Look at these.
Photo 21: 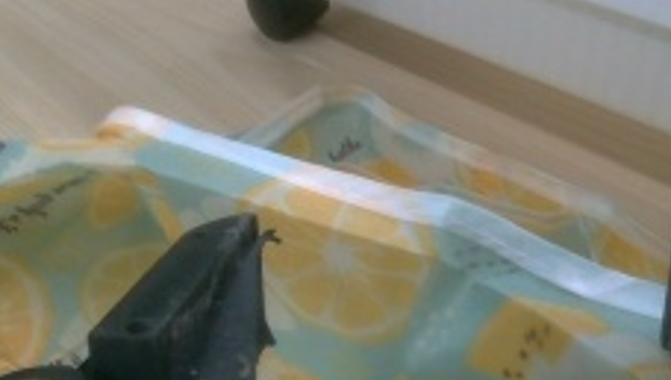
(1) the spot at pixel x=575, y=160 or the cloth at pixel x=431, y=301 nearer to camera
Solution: The cloth at pixel x=431, y=301.
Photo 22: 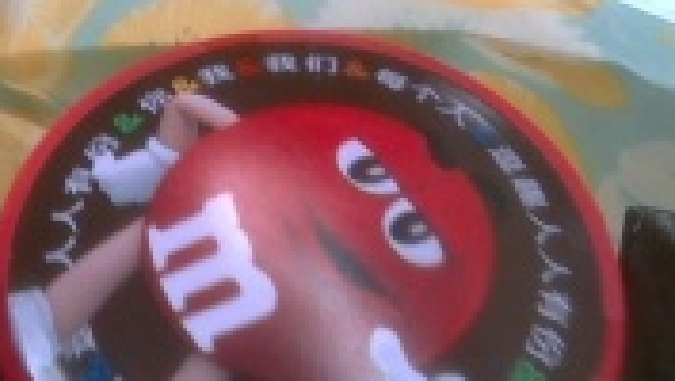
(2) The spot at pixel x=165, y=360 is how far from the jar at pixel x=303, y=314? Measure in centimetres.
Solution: 1.2 cm.
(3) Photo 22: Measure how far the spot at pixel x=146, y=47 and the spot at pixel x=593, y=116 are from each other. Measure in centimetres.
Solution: 7.5 cm.
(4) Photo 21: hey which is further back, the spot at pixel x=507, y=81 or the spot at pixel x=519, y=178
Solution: The spot at pixel x=507, y=81.
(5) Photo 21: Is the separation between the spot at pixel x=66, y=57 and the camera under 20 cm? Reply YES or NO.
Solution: NO.
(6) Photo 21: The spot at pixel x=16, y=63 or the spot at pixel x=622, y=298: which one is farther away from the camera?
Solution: The spot at pixel x=16, y=63.
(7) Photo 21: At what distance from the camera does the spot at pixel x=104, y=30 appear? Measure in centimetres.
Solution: 36.9 cm.
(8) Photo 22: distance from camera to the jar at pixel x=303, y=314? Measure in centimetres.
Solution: 6.9 cm.
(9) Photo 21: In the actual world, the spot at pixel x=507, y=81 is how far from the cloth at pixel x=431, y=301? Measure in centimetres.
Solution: 17.6 cm.
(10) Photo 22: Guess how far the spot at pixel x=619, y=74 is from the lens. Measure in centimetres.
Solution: 11.8 cm.
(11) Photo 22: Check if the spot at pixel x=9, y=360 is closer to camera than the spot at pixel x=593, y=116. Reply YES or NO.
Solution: YES.
